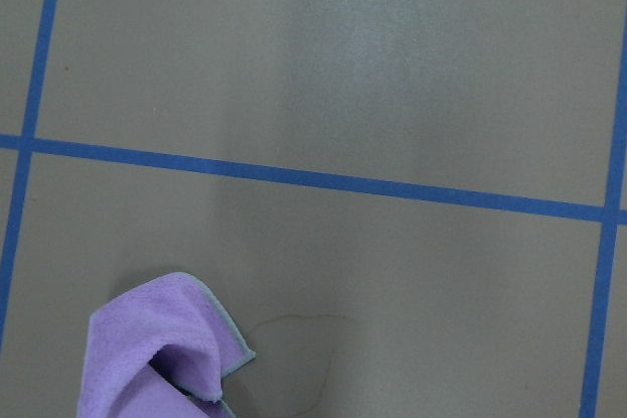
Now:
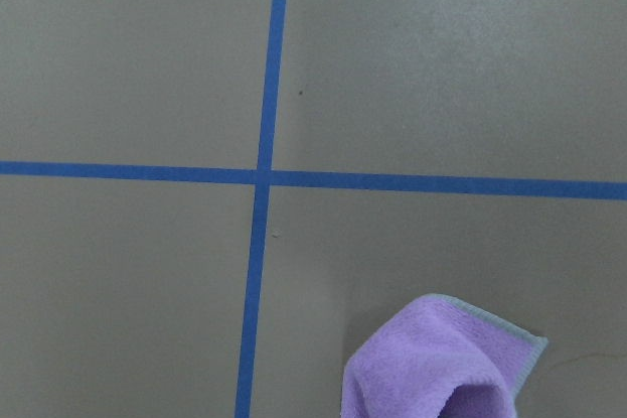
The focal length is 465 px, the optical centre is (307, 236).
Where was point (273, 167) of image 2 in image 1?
[37, 135]
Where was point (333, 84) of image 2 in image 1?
[96, 63]
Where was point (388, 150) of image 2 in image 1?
[140, 128]
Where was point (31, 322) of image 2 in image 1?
out of view
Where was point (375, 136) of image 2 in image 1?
[130, 115]
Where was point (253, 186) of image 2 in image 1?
[16, 151]
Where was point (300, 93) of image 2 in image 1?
[66, 68]
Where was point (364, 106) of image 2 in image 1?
[122, 86]
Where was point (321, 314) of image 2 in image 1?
[70, 272]
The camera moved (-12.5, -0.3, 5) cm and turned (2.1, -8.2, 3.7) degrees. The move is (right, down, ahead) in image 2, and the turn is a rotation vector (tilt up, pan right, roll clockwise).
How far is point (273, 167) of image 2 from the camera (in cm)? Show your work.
Match in image 1: (37, 135)
Lens distortion: small
Corrected for the turn = (37, 135) rotated by (-2.1, 8.2, -3.7) degrees = (116, 173)
Shift in x = 116 − 273 = -157 px
Pixels from centre = 116 − 307 = -191 px
Depth = (focal length × move right − pixels from centre × move ahead) ÷ shift = (465 × (-12.5) − (-191) × 5) ÷ (-157) = (-5812.5 − (-955)) ÷ (-157) = -4857.5 ÷ (-157) = 30.9 cm
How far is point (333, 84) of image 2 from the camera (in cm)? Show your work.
Match in image 1: (96, 63)
Lens distortion: small
Corrected for the turn = (96, 63) rotated by (-2.1, 8.2, -3.7) degrees = (165, 102)
Shift in x = 165 − 333 = -168 px
Pixels from centre = 165 − 307 = -142 px
Depth = (focal length × move right − pixels from centre × move ahead) ÷ shift = (465 × (-12.5) − (-142) × 5) ÷ (-168) = (-5812.5 − (-710)) ÷ (-168) = -5102.5 ÷ (-168) = 30.4 cm
